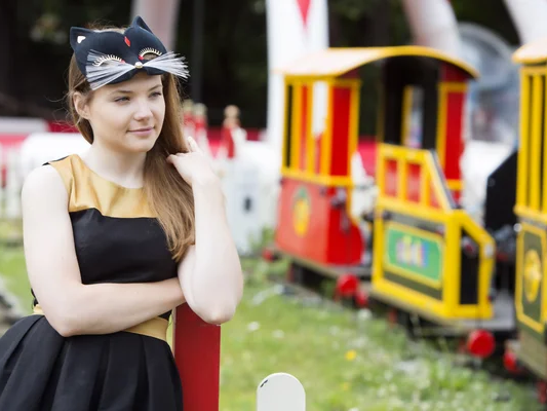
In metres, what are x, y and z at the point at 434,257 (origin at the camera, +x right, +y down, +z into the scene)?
(0.97, 0.31, 9.15)

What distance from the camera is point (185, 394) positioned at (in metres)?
3.55

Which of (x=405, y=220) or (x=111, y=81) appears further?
(x=405, y=220)

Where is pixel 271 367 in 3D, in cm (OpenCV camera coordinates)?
(-1, 92, 860)

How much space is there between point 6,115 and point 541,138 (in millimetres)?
24147

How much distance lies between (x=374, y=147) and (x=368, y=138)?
283 inches

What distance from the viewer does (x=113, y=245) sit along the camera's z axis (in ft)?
11.0

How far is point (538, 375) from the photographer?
24.1ft

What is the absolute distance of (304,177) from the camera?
11.8 metres

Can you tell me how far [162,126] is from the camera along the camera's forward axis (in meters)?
3.62

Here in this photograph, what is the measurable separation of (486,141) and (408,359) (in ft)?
45.2

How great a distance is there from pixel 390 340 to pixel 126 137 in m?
6.41

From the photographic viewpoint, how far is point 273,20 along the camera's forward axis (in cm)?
1444

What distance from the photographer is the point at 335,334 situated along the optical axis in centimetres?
990

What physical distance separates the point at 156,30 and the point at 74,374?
1518 cm

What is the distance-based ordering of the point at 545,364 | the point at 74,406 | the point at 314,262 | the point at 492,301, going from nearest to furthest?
the point at 74,406
the point at 545,364
the point at 492,301
the point at 314,262

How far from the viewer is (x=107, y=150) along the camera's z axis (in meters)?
3.47

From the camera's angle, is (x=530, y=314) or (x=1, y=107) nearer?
(x=530, y=314)

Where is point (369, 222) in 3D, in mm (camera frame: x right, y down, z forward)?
(696, 122, 10935)

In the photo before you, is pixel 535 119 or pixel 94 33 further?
pixel 535 119

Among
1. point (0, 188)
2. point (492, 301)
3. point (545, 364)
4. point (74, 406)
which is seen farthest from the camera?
point (0, 188)

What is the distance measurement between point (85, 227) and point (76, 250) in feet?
0.18

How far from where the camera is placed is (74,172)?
3429 millimetres
